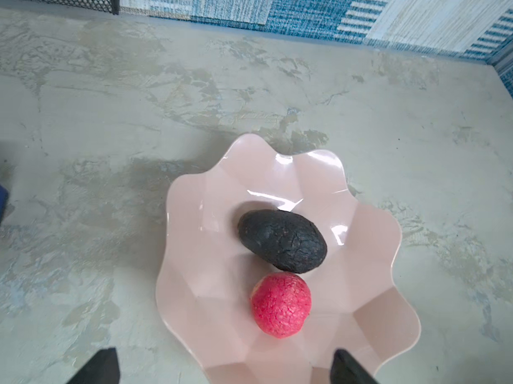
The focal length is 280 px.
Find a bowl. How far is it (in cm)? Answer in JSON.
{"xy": [267, 375], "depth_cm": 24.3}
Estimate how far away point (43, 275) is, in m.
0.26
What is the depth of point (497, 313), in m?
0.37
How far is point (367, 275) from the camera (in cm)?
29.8
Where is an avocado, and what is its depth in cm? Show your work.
Position in the image: (278, 234)
Edges: (244, 214), (322, 261)
Span in pixels = √((322 − 244)² + (261 − 214)²) = 91 px
Real span ≈ 8.8 cm
Distance from the camera = focal length × real span / span in pixels = 280 × 8.8 / 91 = 27.1 cm
